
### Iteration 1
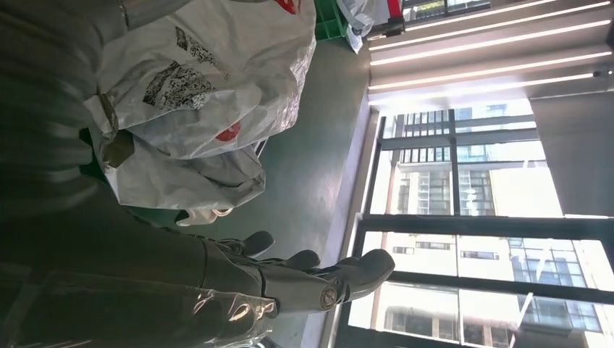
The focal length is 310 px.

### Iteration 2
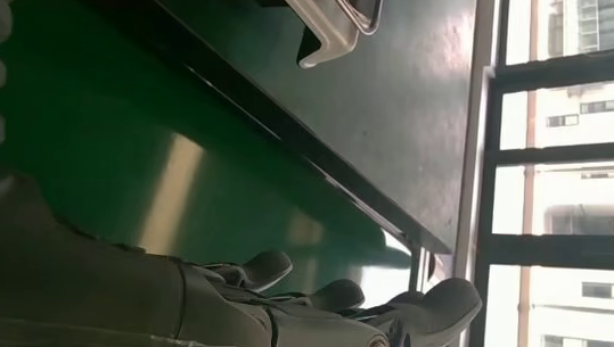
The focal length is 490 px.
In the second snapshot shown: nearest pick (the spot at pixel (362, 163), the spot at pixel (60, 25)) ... The spot at pixel (60, 25).
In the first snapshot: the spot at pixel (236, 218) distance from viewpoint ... 43.9 cm.
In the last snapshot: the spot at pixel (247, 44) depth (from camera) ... 35.7 cm.
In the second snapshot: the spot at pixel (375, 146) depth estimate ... 50.9 cm.
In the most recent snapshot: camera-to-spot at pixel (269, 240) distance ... 45.7 cm.
